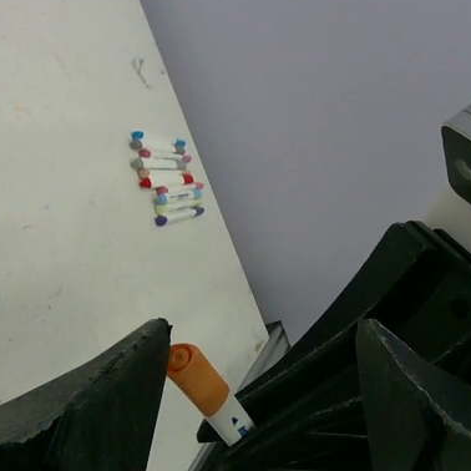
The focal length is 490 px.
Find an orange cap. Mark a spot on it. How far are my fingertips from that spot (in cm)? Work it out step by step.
Where the fingertips would meet: pixel (268, 325), depth ≈ 14.8 cm
Orange cap: pixel (192, 373), depth ≈ 15.1 cm
Forward = object depth - fingertip depth = 15.1 - 14.8 = 0.3 cm
Right of the fingertips ≈ -2.4 cm
Down from the fingertips ≈ 1.5 cm
Straight-line distance = √(forward² + right² + down²) = √(0.3² + (-2.4)² + 1.5²) = 2.8 cm
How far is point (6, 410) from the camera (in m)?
0.084
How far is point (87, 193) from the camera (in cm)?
47.0
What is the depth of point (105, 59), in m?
0.579
